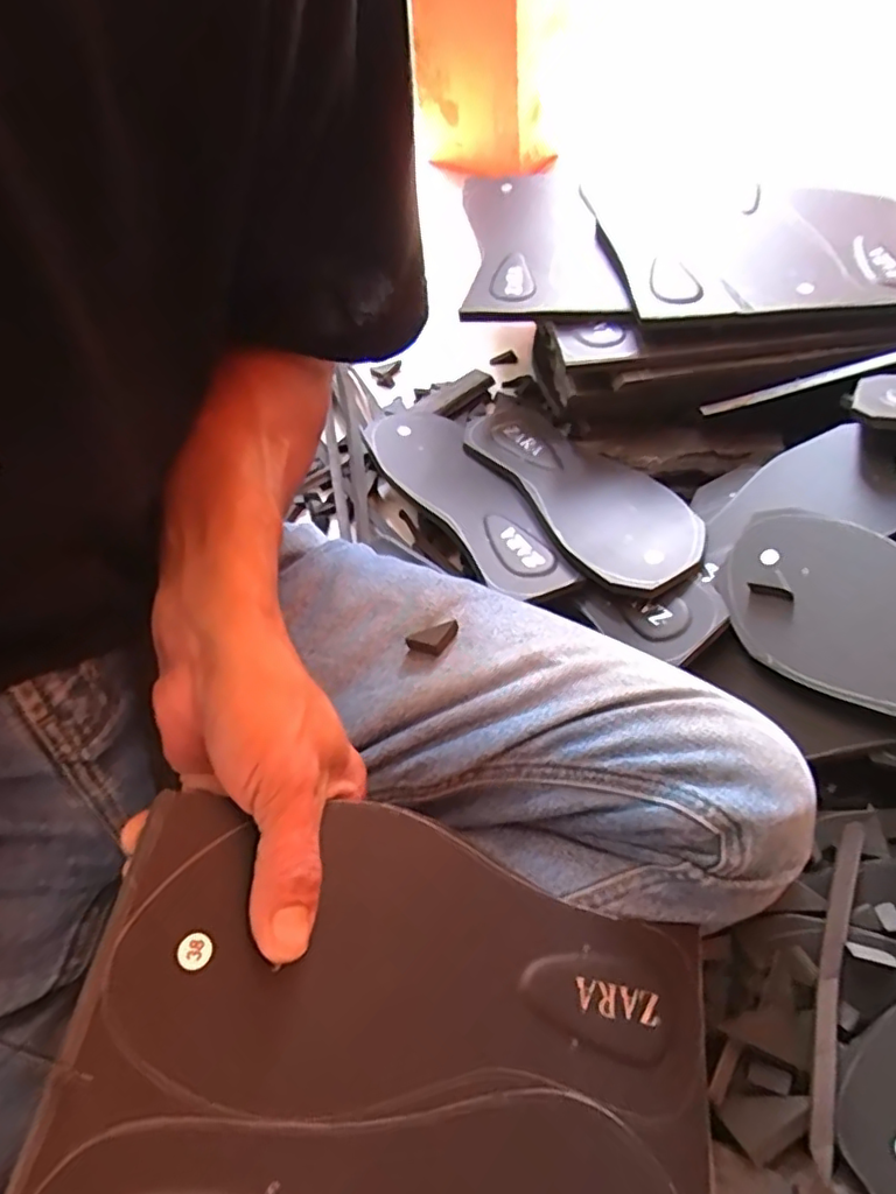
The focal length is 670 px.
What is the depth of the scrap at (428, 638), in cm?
36.2
